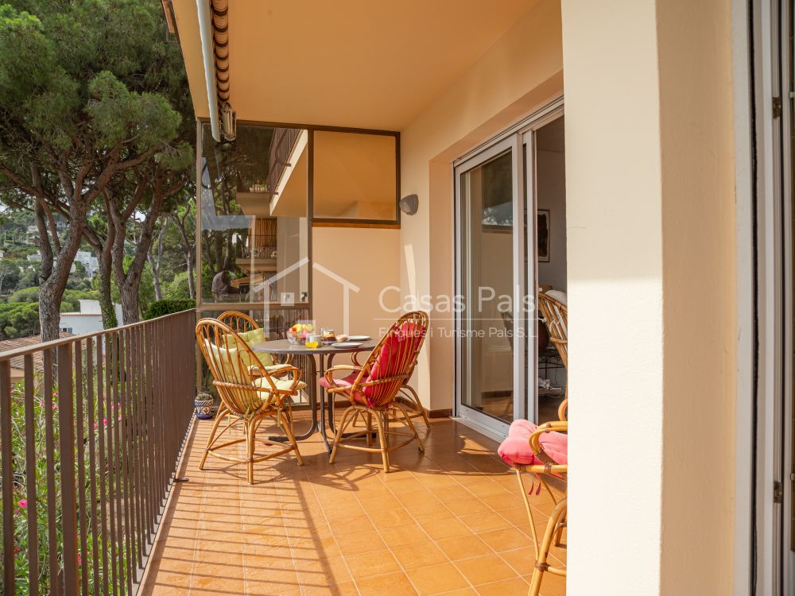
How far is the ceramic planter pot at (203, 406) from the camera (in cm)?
482.8
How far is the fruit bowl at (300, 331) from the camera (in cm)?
413.3
